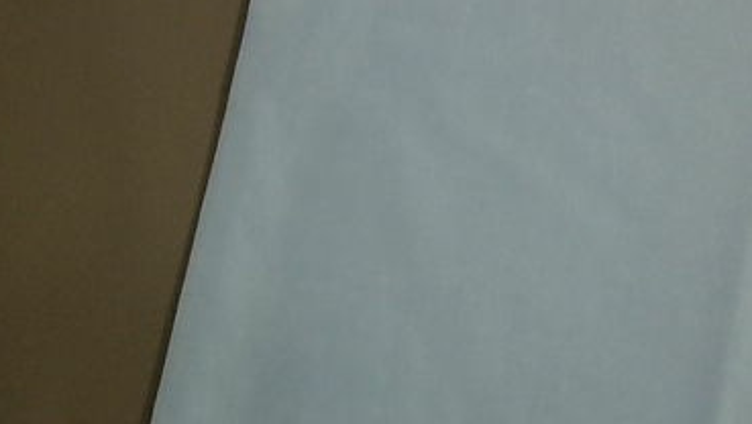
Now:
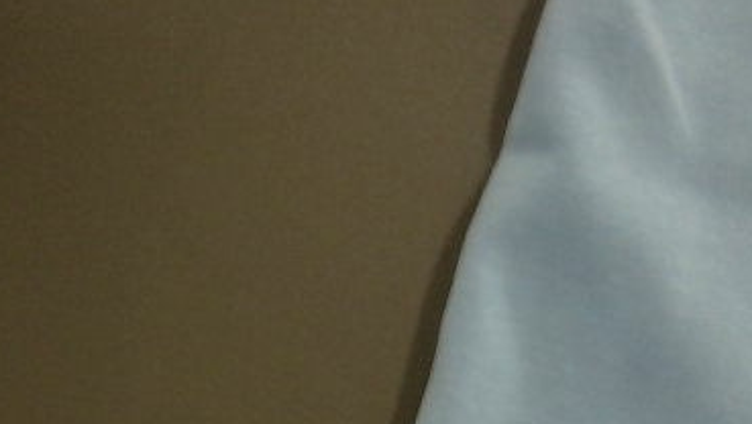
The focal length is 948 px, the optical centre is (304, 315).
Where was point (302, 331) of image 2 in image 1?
out of view
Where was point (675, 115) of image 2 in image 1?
out of view
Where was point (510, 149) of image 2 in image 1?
out of view
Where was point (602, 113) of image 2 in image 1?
out of view
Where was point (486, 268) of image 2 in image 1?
out of view
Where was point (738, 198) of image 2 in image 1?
out of view
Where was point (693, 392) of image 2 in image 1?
out of view
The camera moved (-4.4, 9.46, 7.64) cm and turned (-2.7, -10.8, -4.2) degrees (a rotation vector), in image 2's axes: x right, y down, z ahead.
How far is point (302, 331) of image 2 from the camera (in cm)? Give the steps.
In image 1: out of view, so can't triangulate
Depth ≈ 14.6 cm
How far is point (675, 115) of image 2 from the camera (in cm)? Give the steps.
In image 1: out of view, so can't triangulate
Depth ≈ 14.5 cm
